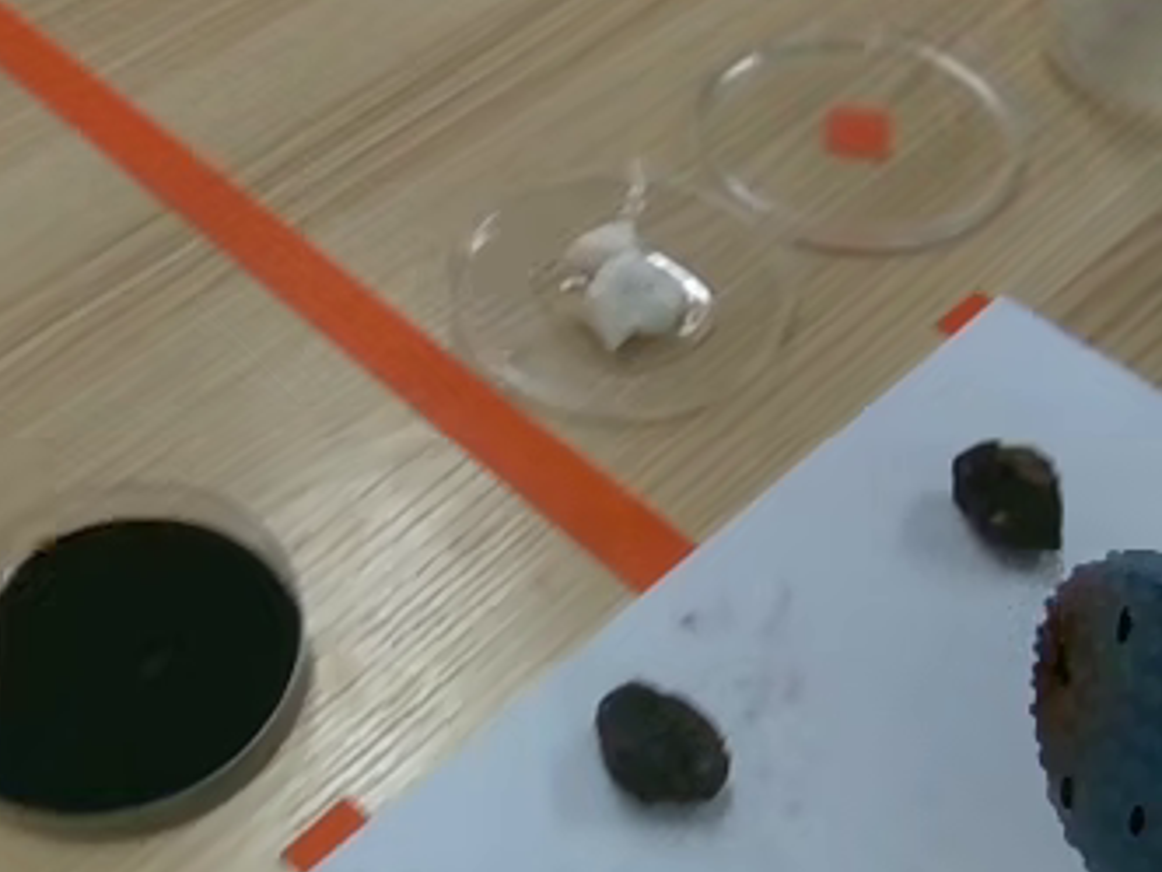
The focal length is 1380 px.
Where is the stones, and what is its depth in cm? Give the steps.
Pixel: (663, 744)
Opposite edges: (596, 744), (726, 744)
Size in pixels = 726 - 596 = 130 px
Actual size: about 2.6 cm
Distance = focal length * actual size / size in pixels = 1380 * 2.6 / 130 = 27.6 cm
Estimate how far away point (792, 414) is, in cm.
34.6
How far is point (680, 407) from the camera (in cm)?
34.9
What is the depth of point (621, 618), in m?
0.316
